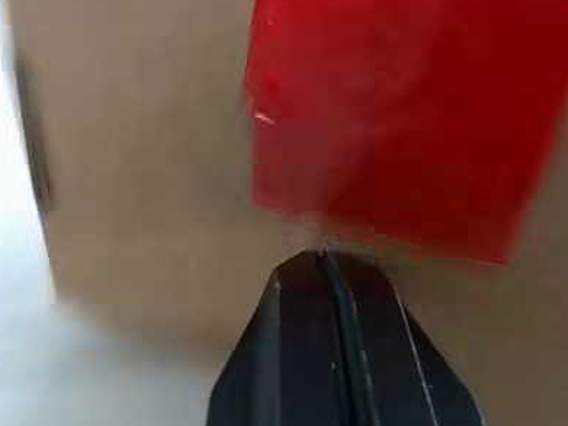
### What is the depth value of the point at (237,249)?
96 millimeters

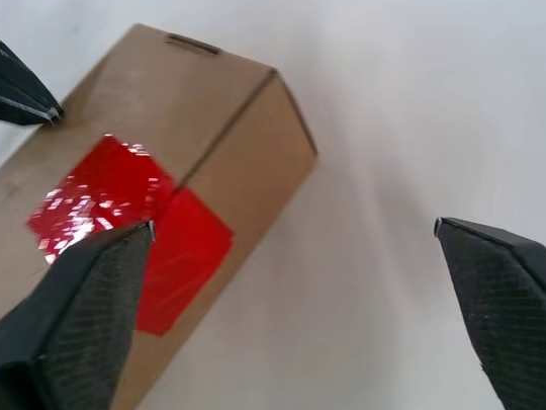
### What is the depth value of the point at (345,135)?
192 millimeters

